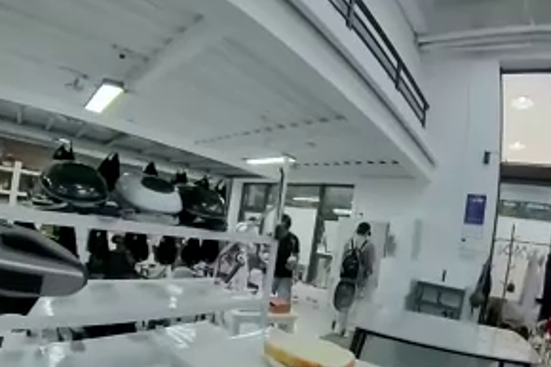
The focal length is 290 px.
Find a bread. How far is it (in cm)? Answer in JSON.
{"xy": [308, 356], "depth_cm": 43.5}
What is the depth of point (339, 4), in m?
2.308
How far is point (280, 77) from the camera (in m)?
2.454
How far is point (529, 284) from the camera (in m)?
3.281
